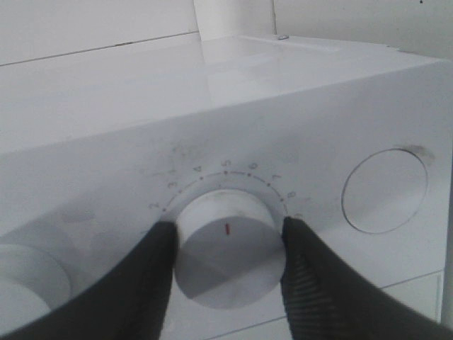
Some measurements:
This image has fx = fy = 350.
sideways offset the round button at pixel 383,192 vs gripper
6.0 cm to the right, roughly.
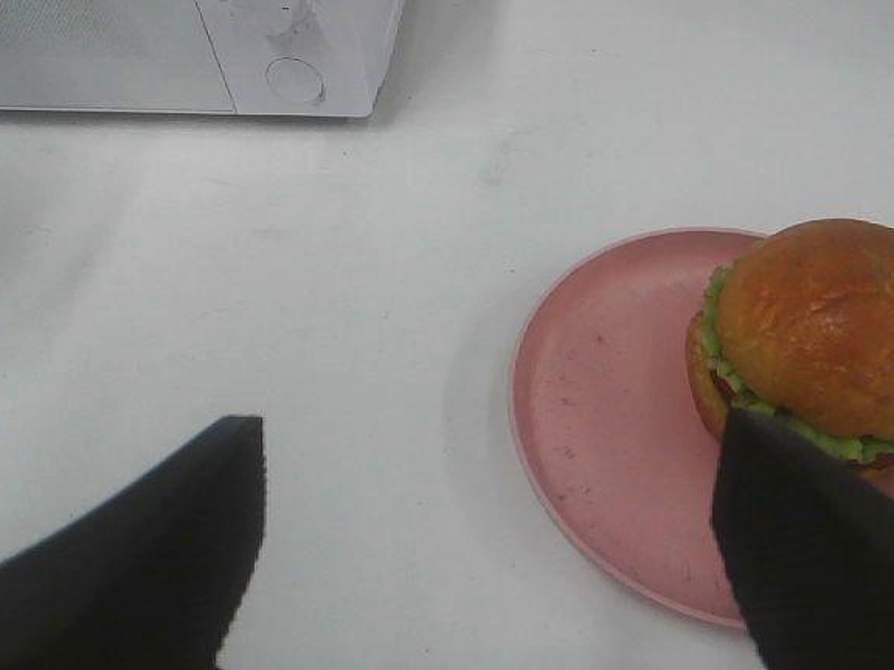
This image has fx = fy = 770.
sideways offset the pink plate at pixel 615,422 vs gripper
6.7 cm to the right, roughly.
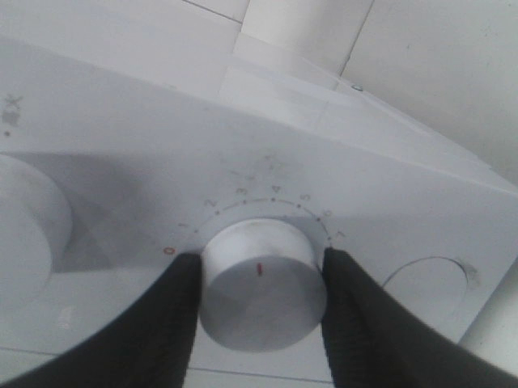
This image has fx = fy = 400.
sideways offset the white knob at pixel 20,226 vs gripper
5.4 cm to the left, roughly.
